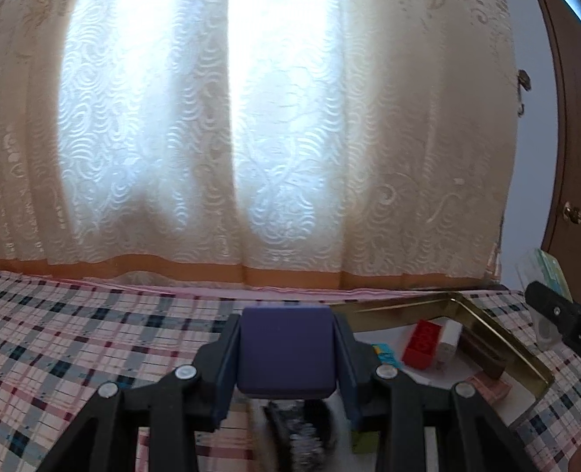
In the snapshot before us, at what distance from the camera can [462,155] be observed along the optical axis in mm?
328

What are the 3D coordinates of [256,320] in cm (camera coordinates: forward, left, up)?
(10.6, 1.4, -3.5)

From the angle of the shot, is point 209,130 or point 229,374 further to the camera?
point 209,130

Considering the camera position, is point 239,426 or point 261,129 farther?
point 261,129

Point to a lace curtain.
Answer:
(250, 129)

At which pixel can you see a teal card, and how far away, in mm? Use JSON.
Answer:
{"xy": [387, 353], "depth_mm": 184}

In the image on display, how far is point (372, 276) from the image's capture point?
0.400 m

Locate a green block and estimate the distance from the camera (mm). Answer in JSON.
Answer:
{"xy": [365, 441], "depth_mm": 140}

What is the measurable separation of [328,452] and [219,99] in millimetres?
346

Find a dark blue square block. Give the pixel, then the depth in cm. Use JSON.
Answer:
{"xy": [288, 349], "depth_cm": 9.8}

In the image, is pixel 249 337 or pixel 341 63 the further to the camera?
pixel 341 63

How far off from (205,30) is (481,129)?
1.323 ft

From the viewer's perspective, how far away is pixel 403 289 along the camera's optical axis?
41.5 centimetres

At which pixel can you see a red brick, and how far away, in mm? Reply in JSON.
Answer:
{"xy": [424, 342], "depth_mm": 245}

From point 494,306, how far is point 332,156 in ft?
1.247

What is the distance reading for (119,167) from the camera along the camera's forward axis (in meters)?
0.324

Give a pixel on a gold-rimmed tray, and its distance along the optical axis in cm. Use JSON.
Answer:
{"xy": [497, 340], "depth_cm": 23.1}

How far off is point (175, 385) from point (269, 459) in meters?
0.120

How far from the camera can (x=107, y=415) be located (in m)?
0.048

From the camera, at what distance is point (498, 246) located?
0.462 m

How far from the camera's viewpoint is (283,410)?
0.521 feet

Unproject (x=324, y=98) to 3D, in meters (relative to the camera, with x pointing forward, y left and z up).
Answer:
(0.286, -0.040, 0.163)

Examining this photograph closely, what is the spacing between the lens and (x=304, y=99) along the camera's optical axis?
11.28 inches
